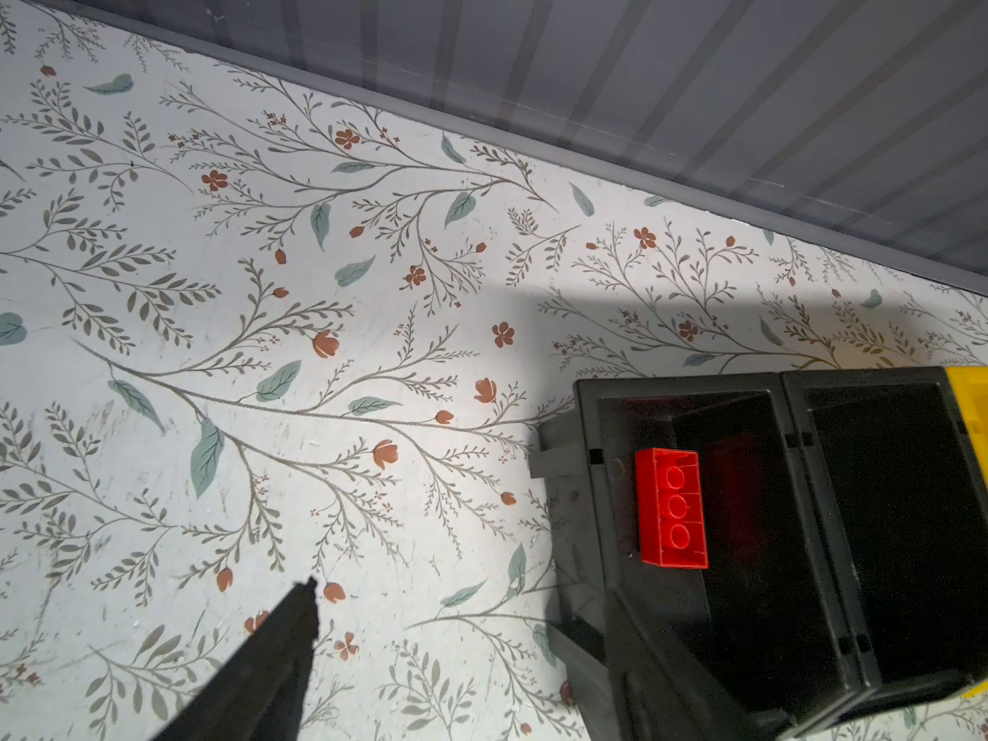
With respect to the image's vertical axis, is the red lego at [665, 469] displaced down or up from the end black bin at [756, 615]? up
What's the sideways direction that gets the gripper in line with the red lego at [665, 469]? right
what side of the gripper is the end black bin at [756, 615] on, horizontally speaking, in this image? right
